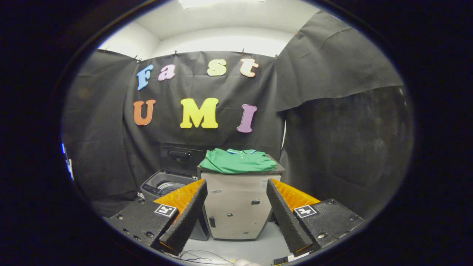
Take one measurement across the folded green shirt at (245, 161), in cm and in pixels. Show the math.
Actual span ≈ 33.1 cm
Edges: (202, 160), (277, 162)
Span in the image = √((277 − 202)² + (162 − 160)²) = 75 px
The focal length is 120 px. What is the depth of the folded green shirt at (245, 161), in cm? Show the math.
Distance = focal length × actual span / span in the image = 120 × 33.1 / 75 = 53.0 cm
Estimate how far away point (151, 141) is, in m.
0.996
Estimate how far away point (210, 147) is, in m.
1.068
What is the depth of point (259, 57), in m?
0.996
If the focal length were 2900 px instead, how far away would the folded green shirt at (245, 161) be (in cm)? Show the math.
Distance = focal length × actual span / span in the image = 2900 × 33.1 / 75 = 1279.9 cm
